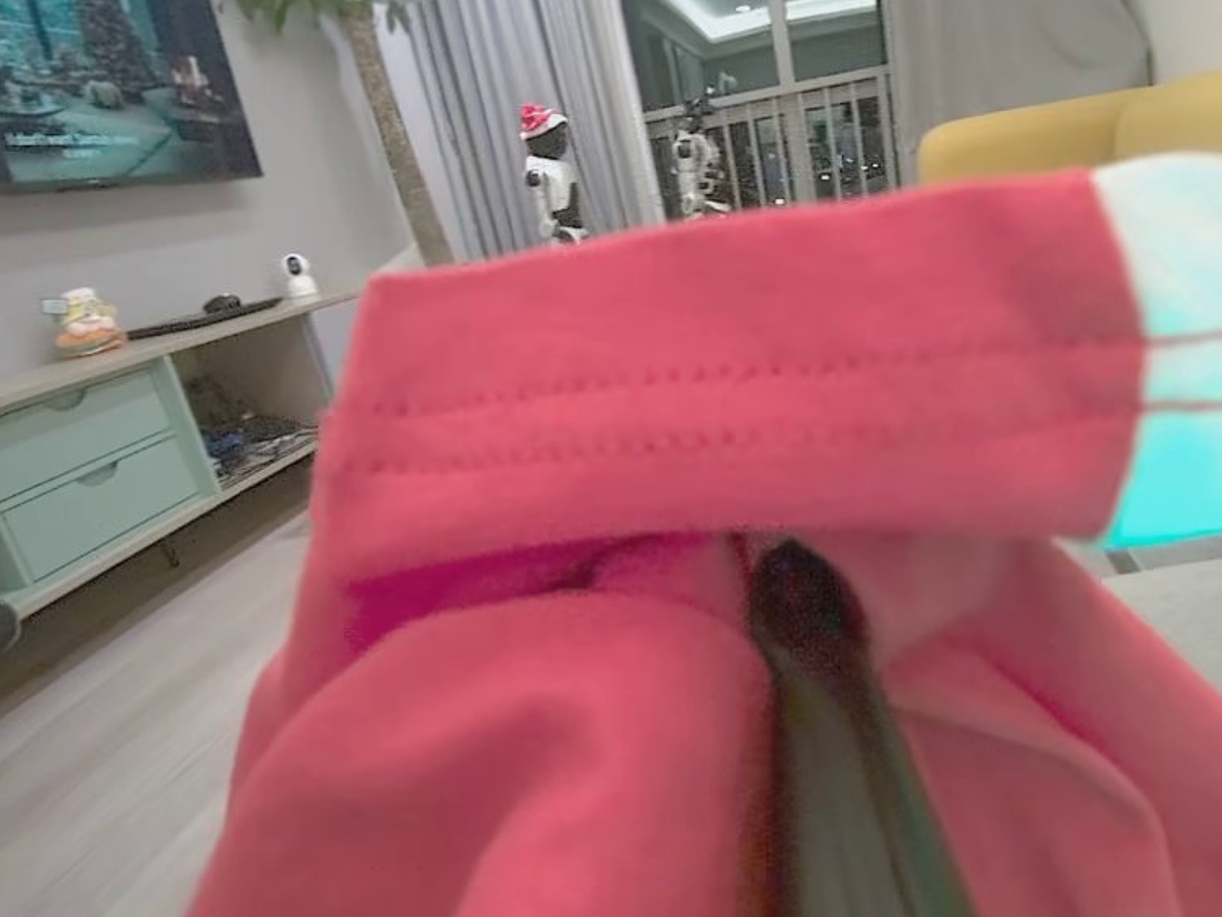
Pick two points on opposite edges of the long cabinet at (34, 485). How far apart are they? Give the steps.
True size: about 39.7 cm
Edges: (1, 384), (69, 591)
Size in pixels = sqrt((69 - 1)^2 + (591 - 384)^2) = 218 px
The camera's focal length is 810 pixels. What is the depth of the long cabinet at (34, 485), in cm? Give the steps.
Depth = focal length * true size / size in pixels = 810 * 39.7 / 218 = 147.5 cm
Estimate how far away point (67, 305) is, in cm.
179.1
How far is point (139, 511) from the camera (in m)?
1.652
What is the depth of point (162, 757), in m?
1.171
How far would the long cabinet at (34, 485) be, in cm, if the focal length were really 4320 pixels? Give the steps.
Depth = focal length * true size / size in pixels = 4320 * 39.7 / 218 = 786.7 cm
